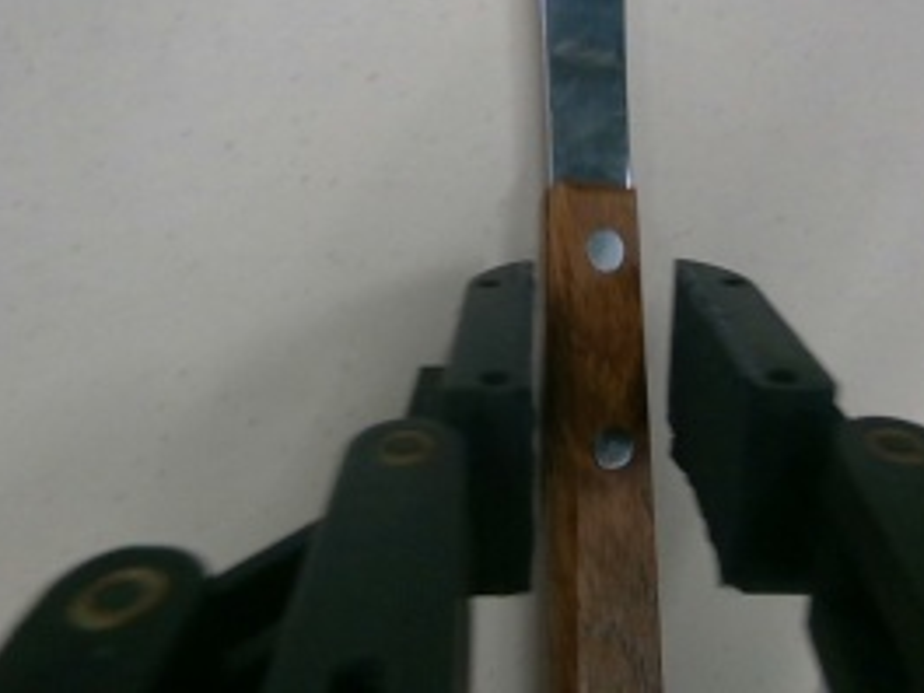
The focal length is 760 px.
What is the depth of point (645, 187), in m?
0.121
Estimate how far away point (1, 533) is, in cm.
8.8
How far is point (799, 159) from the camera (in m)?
0.132
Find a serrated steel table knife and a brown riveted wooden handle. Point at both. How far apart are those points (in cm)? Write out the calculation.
Serrated steel table knife: at (596, 428), depth ≈ 9.3 cm
Brown riveted wooden handle: at (596, 498), depth ≈ 9.2 cm
Offset in the image plane ≈ 0.8 cm
Depth offset = 9.3 − 9.2 = 0.1 cm
Distance = √(offset in the image plane² + depth offset²) = √(0.8² + 0.1²) = 0.8 cm
